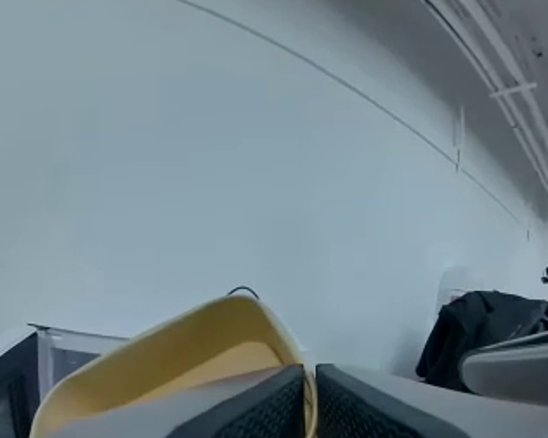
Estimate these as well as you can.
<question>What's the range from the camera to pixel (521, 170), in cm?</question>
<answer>261.9 centimeters</answer>
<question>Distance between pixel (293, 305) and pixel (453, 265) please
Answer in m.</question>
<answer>1.401 meters</answer>
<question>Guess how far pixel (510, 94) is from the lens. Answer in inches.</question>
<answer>59.3 inches</answer>
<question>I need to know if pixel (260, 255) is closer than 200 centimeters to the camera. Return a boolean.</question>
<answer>true</answer>
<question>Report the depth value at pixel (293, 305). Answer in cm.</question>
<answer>105.8 centimeters</answer>
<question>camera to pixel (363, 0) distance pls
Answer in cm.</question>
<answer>138.6 centimeters</answer>
